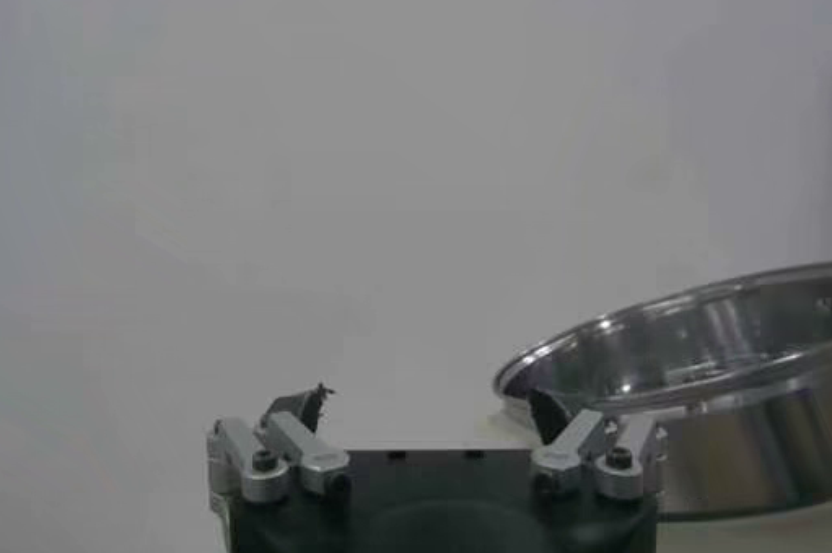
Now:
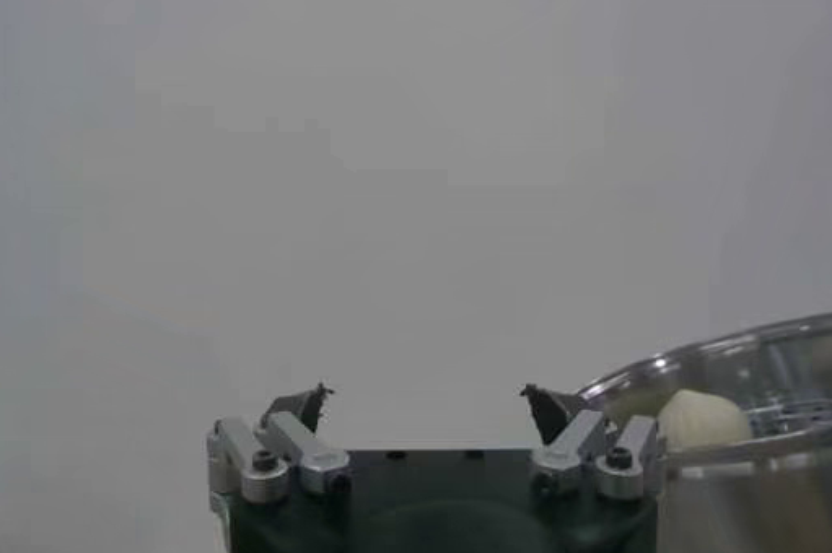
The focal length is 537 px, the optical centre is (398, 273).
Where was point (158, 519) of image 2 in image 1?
[105, 498]
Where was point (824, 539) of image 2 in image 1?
[748, 473]
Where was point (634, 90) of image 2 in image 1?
[582, 60]
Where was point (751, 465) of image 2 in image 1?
[684, 409]
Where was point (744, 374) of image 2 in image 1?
[683, 334]
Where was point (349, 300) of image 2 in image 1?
[299, 270]
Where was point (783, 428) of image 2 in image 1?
[717, 382]
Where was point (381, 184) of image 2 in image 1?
[331, 152]
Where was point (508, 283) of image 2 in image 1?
[460, 252]
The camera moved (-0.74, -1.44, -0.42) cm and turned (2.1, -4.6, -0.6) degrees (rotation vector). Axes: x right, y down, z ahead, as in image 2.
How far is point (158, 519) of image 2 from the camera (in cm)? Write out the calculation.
Match in image 1: (105, 498)
Lens distortion: small
With the camera's turn undone = (105, 498) rotated by (-2.1, 4.6, 0.6) degrees = (152, 509)
Shift in y = 509 - 519 = -10 px
Pixels from centre = 509 - 273 = 236 px
Depth = (focal length * move down - pixels from centre * move ahead) / shift = (537 * (-1.44) - 236 * (-0.42)) / (-10) = (-773.28 - (-99.12)) / (-10) = -674.16 / (-10) = 67.4 cm
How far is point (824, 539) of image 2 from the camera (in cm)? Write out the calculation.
Match in image 1: (748, 473)
Lens distortion: small
With the camera's turn undone = (748, 473) rotated by (-2.1, 4.6, 0.6) degrees = (817, 513)
Shift in y = 513 - 539 = -26 px
Pixels from centre = 513 - 273 = 240 px
Depth = (focal length * move down - pixels from centre * move ahead) / shift = (537 * (-1.44) - 240 * (-0.42)) / (-26) = (-773.28 - (-100.8)) / (-26) = -672.48 / (-26) = 25.9 cm
